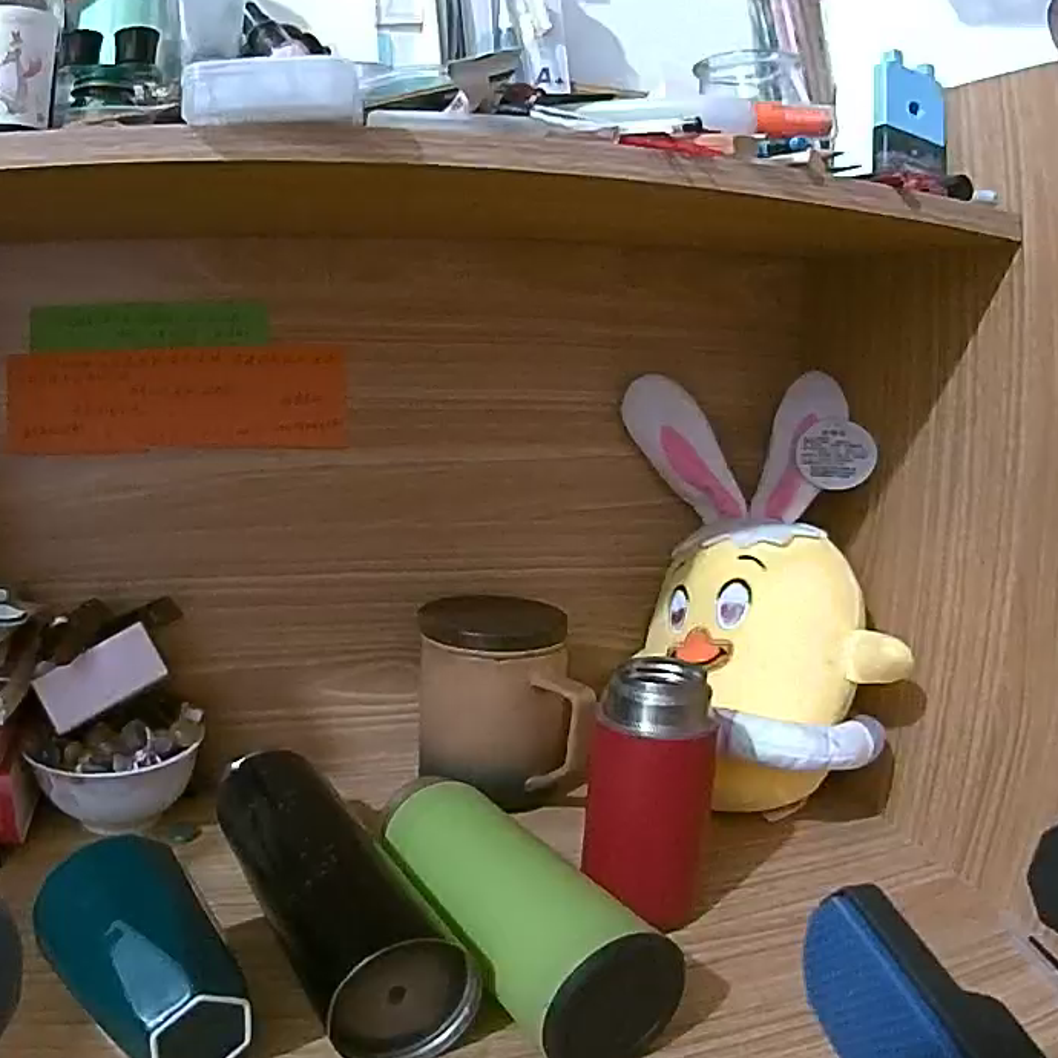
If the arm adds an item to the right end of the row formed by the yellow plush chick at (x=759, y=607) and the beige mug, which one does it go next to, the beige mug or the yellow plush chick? the yellow plush chick
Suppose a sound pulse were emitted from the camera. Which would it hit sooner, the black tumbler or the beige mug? the black tumbler
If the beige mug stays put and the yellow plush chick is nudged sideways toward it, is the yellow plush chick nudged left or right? left
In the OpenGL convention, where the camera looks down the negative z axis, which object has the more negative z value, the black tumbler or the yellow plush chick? the yellow plush chick
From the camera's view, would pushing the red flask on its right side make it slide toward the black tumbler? yes
